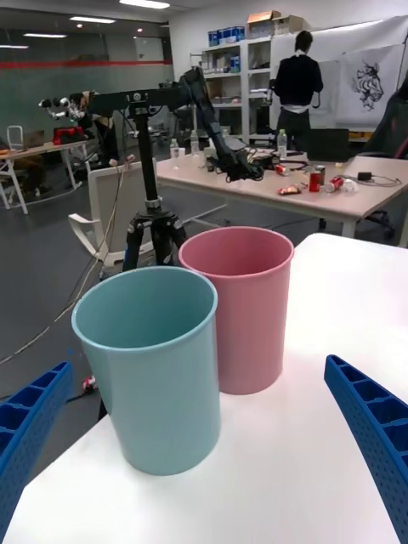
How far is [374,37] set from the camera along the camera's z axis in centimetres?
491.1

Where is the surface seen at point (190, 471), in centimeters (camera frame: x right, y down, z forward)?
(-1.5, 25.8, 43.0)

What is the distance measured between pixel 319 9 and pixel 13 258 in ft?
21.43

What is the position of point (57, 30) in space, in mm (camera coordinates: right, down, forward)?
(-2642, -4434, 6002)

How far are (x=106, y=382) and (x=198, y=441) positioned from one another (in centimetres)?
15.3

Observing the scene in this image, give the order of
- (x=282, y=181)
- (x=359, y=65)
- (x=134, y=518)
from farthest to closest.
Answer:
(x=359, y=65), (x=282, y=181), (x=134, y=518)

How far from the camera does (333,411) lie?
1.591 ft

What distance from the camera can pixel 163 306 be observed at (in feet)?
1.54

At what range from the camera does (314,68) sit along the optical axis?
3618mm

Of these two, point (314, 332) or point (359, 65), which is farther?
point (359, 65)

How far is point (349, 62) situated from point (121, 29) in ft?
15.01

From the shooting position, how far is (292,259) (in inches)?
35.24

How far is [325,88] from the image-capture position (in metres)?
5.60

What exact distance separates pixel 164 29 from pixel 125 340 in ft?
28.42

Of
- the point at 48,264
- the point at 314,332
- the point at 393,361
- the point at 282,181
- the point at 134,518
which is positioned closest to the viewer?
the point at 134,518

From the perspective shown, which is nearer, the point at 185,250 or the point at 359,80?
the point at 185,250

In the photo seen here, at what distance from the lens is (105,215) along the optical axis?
6.249 feet

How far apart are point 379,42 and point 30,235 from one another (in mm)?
5582

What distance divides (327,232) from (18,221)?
11.922 ft

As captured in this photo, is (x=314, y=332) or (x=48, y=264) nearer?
(x=314, y=332)

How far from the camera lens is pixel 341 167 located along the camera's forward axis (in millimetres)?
2118

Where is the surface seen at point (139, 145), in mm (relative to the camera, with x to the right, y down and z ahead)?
(-163, -333, 866)

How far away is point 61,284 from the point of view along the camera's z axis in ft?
8.63
